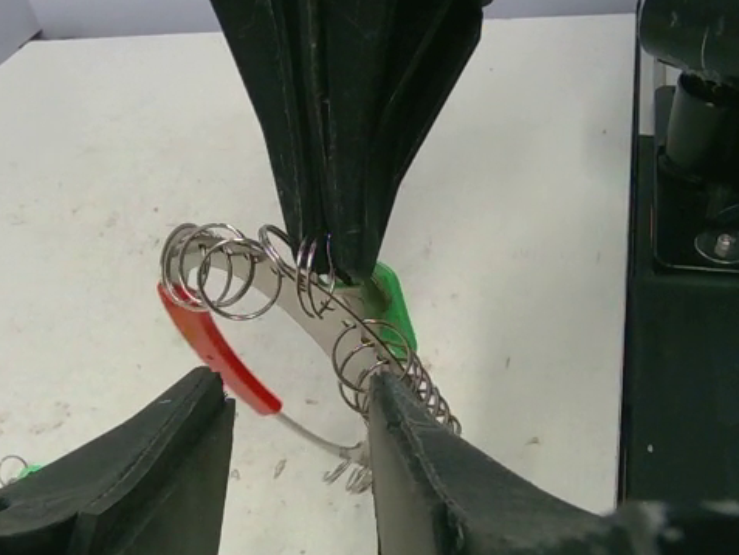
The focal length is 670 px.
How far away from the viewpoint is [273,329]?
0.403 m

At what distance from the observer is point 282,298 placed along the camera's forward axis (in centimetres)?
17.8

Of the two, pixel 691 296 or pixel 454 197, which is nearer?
pixel 691 296

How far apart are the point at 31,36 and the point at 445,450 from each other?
973 mm

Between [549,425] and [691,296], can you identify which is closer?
[549,425]

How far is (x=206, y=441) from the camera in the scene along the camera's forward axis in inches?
4.49

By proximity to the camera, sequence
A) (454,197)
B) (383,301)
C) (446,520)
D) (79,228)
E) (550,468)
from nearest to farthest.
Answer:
(446,520), (383,301), (550,468), (454,197), (79,228)

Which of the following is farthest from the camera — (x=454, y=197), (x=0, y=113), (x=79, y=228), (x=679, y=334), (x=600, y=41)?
(x=0, y=113)

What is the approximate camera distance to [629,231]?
429 millimetres

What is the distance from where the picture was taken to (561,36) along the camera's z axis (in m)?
0.622

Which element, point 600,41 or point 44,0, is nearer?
point 600,41

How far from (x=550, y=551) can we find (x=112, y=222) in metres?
0.520

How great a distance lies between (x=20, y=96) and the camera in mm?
708

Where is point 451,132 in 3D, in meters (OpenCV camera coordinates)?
(0.062, -0.112, 0.532)

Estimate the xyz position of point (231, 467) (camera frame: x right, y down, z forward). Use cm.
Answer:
(-7.1, 9.7, 33.5)

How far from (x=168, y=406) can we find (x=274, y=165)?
0.238ft

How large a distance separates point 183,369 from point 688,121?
332 millimetres

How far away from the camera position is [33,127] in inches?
25.45

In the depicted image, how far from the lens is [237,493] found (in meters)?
0.324

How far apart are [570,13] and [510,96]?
211 millimetres

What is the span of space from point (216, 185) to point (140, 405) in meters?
0.212

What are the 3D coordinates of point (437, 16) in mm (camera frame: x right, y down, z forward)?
(16, -62, 164)

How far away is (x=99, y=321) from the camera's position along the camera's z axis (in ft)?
1.407
